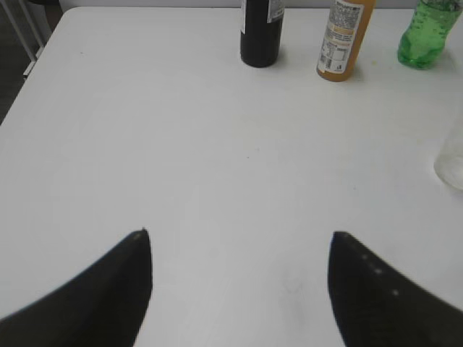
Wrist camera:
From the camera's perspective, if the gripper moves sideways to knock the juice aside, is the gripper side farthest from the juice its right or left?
Left
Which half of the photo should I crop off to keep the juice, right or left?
Left
